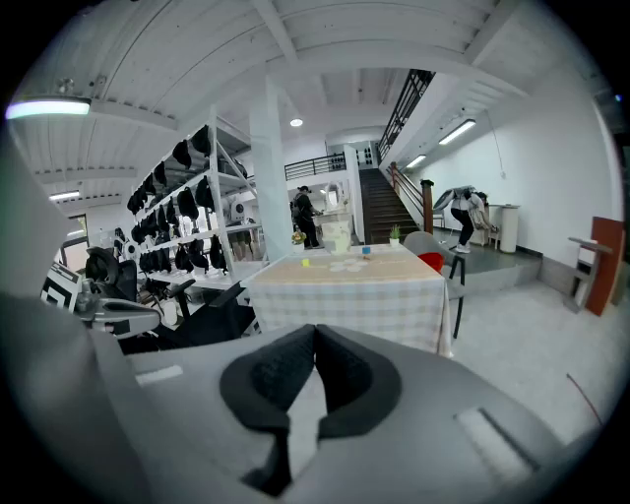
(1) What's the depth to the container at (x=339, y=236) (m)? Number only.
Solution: 0.88
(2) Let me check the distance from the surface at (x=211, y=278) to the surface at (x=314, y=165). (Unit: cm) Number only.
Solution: 622
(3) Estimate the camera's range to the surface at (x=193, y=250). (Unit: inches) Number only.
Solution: 36
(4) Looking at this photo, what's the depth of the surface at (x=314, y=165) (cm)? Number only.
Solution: 584
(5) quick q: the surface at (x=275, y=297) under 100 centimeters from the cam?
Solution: Yes.
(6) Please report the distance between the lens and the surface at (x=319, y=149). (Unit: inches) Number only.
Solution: 220
